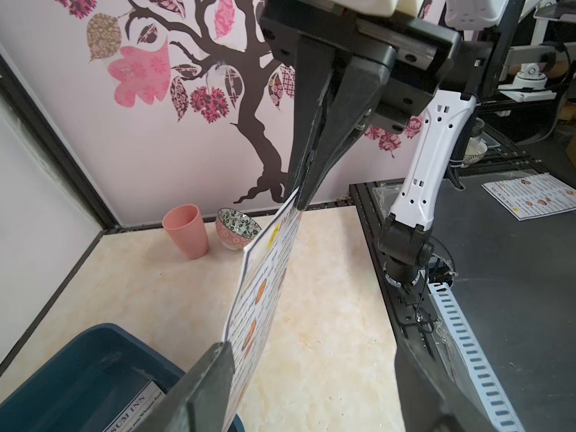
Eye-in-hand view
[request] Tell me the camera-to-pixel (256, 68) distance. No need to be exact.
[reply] about 0.60 m
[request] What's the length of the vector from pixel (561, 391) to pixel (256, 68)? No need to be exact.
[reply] about 0.77 m
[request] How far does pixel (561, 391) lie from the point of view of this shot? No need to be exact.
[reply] about 0.35 m
